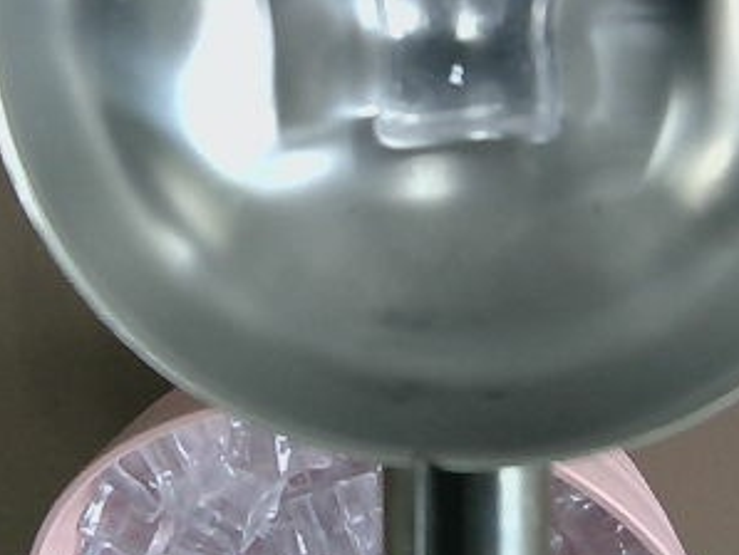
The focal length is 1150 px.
The Euclidean distance from the surface at (112,23) to the surface at (417,167) measures 39 mm.
The scene depth at the surface at (274,283) is 132 mm.
The camera sees the surface at (333,149) at a depth of 137 mm.
In this image, the surface at (21,551) is behind the surface at (112,23) by roughly 325 mm.
The distance from the camera to the surface at (281,253) is 133 mm.
The estimated depth of the surface at (534,358) from the camera is 127 mm.
